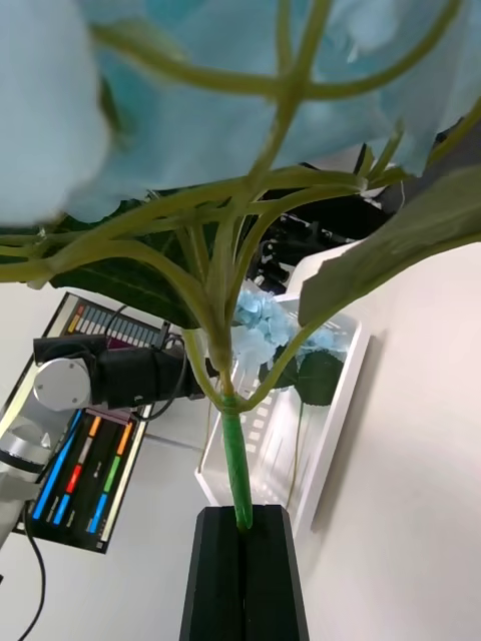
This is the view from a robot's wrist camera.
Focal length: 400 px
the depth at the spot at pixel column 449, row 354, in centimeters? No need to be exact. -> The depth is 46 centimeters.
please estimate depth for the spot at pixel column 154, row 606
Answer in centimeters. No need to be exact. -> I'd say 229 centimeters.
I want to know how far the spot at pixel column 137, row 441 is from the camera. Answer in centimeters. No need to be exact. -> Estimated at 188 centimeters.
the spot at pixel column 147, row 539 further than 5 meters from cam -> no
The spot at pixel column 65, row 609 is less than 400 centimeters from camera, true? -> yes
